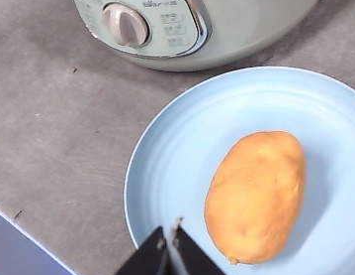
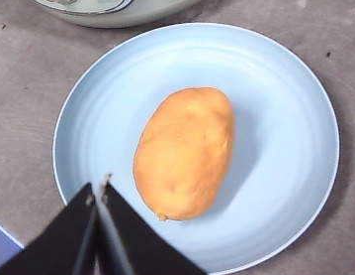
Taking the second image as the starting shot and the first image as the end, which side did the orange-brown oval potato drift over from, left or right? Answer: left
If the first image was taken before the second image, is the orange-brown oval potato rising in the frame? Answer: yes
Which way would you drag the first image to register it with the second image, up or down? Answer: up
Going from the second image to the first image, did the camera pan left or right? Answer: left
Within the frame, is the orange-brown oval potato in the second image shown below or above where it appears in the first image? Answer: above
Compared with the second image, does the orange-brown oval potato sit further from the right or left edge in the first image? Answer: left
